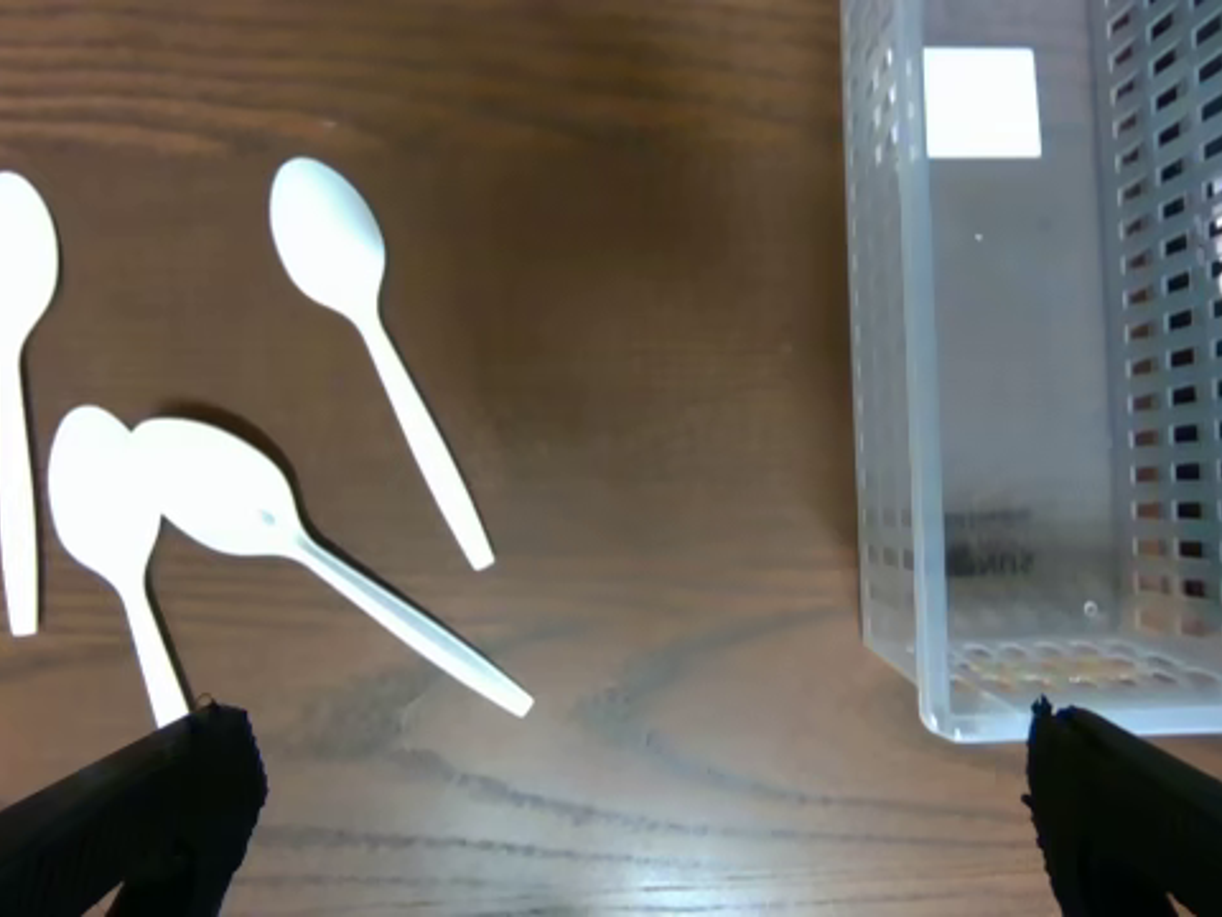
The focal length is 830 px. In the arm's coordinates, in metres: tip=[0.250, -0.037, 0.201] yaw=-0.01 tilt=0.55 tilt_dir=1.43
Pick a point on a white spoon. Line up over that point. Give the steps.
White spoon: pixel (3, 245)
Spot straight below the gripper: (586, 599)
Error right in the picture ≈ -0.215 m
Error up in the picture ≈ 0.127 m
Picture right, in the arm's axes = (cos(yaw), sin(yaw)) = (cos(-0.01), sin(-0.01)) = (1.000, -0.010)
Picture up, in the arm's axes = (-sin(yaw), cos(yaw)) = (0.010, 1.000)
Move = error right × picture right + error up × picture up = -0.215 × (1.000, -0.010) + 0.127 × (0.010, 1.000) = (-0.214, 0.129) m
Goal = tip + move = (0.250, -0.037) + (-0.214, 0.129) = (0.036, 0.092) m
Distance to move = √((-0.214)² + 0.129²) = 0.250 m
Lined up already (within 0.02 m)? 0.250 ≥ 0.02, so no
